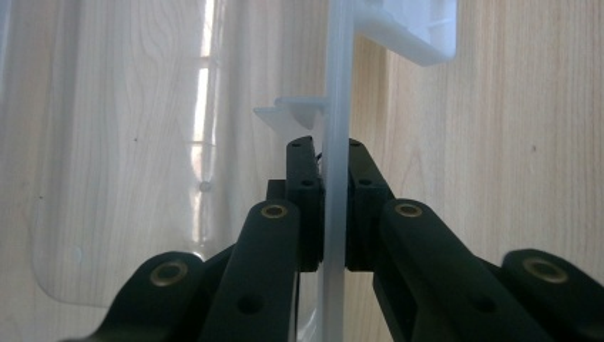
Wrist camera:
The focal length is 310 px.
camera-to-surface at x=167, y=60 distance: 18.4 centimetres
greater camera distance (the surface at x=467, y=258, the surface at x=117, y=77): the surface at x=117, y=77
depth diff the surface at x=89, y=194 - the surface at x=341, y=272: 10.5 centimetres
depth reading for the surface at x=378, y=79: 16.8 centimetres
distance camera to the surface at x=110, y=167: 18.5 centimetres
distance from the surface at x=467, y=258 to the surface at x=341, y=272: 3.1 centimetres
